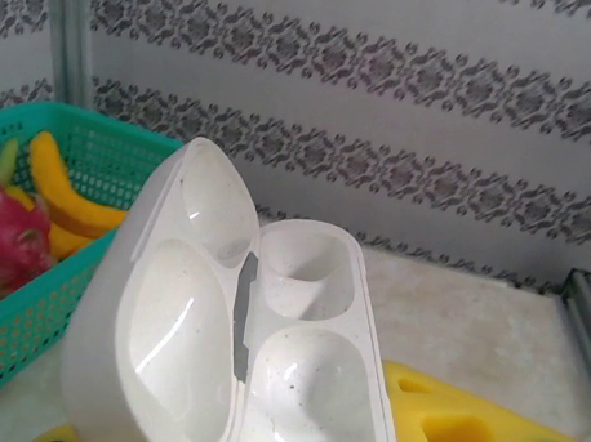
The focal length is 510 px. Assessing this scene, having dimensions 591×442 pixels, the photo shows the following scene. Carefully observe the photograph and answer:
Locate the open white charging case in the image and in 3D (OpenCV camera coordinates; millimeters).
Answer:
(281, 369), at (-2, 20, 68)

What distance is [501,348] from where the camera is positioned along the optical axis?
518mm

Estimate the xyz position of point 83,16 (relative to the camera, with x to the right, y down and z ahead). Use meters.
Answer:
(-0.281, -0.271, 0.661)

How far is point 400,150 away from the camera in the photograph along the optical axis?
25.66 inches

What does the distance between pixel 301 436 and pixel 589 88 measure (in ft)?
2.05

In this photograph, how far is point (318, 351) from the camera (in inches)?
2.78

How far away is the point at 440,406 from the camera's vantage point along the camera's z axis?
0.07m

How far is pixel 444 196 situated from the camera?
666 millimetres

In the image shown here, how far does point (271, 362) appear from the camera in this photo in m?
0.07

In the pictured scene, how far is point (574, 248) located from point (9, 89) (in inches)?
29.31

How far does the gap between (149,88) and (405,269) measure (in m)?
0.42

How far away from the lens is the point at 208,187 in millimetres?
86

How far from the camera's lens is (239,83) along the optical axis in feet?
2.17

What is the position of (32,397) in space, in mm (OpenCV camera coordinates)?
(-198, 133, 386)

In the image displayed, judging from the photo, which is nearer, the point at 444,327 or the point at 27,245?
the point at 27,245

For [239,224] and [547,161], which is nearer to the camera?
[239,224]

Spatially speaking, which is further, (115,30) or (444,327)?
(115,30)

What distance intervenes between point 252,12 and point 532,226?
0.45 m
